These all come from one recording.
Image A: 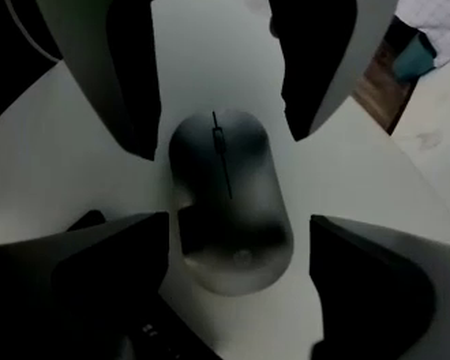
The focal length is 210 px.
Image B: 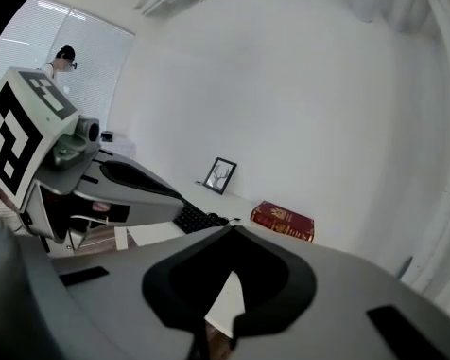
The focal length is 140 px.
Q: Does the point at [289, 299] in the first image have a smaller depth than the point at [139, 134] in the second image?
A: yes
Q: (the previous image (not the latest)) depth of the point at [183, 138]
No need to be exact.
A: ~4 in
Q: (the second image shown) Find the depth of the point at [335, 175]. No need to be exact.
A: ~21 in
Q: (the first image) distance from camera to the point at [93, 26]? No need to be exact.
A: ~2 in
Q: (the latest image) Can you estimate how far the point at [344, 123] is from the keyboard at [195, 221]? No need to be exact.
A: ~29 in
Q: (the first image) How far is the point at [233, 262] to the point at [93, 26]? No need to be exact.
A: ~4 in
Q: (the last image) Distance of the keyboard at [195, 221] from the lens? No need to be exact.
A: ~19 in
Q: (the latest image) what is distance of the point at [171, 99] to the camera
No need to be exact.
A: ~46 in
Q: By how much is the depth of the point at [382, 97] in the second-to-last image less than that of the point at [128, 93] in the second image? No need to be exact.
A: 29 in
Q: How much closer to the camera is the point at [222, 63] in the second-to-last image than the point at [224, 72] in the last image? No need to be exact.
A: 27 in
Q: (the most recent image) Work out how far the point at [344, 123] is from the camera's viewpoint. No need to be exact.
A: ~19 in
